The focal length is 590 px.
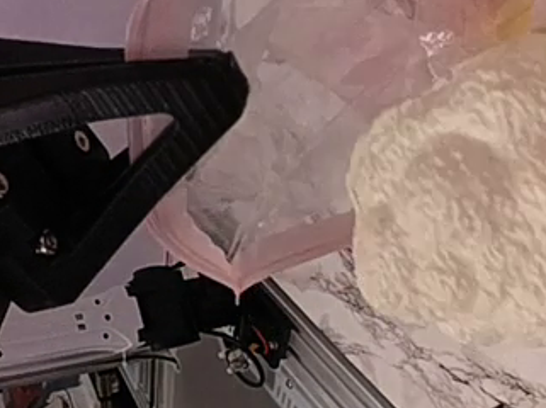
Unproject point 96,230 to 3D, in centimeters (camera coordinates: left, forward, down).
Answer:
(4.5, 14.7, 0.7)

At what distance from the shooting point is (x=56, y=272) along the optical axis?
0.491 feet

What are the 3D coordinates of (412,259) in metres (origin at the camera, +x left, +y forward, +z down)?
(-0.037, 0.155, 0.015)

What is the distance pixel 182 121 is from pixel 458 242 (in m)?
0.074

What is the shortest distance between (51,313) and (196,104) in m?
0.465

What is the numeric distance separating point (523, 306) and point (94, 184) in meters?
0.121

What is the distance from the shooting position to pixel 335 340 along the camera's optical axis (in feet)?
1.765

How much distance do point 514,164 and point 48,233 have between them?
0.118m

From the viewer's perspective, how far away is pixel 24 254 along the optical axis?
0.474ft

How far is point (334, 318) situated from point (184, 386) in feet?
1.488

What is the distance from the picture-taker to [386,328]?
1.561 feet

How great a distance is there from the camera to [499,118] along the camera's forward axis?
0.133 metres

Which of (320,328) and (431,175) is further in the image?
(320,328)

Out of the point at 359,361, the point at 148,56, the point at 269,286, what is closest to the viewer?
the point at 148,56

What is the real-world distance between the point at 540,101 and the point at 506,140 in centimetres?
1.3

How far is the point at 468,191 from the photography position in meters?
0.138

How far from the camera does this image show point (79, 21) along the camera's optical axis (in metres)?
0.628

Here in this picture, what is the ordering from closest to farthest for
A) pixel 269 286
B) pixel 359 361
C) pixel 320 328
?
pixel 359 361 < pixel 320 328 < pixel 269 286

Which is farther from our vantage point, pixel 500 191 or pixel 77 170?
pixel 77 170

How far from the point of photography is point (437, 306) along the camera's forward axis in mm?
157

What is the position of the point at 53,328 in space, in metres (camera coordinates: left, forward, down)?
(0.209, 0.530, 0.122)

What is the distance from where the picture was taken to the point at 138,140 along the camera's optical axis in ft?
0.473
